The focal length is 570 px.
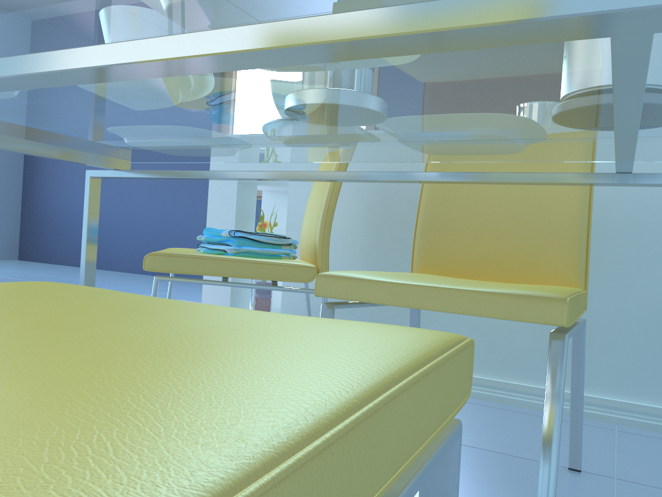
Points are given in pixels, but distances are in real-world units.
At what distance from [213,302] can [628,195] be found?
54.9 inches

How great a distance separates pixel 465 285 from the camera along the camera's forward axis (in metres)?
0.86

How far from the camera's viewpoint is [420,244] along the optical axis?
1247mm

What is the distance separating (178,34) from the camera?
349 millimetres

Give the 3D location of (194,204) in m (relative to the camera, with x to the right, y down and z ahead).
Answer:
(-1.18, -0.38, 4.96)

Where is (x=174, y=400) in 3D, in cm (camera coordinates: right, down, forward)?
(-5, 5, 19)

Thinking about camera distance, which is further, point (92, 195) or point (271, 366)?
point (92, 195)

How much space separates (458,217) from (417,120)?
591 millimetres

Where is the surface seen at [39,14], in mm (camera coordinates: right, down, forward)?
(-205, -164, 402)

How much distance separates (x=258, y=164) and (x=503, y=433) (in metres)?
1.19

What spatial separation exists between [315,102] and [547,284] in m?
0.72

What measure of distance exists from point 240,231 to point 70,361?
1.12 metres

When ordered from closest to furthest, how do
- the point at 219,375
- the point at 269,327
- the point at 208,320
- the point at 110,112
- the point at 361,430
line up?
the point at 361,430
the point at 219,375
the point at 269,327
the point at 208,320
the point at 110,112

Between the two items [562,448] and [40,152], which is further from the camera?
[562,448]

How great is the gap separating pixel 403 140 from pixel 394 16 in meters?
0.52

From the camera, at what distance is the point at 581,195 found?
111 centimetres

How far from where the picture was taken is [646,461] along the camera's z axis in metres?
1.24

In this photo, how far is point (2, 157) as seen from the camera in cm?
577

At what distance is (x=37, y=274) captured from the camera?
4615 mm

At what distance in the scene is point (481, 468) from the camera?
1140mm

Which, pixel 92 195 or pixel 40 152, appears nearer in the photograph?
pixel 40 152

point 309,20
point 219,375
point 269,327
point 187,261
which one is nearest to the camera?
point 219,375

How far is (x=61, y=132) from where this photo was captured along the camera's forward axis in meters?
0.93
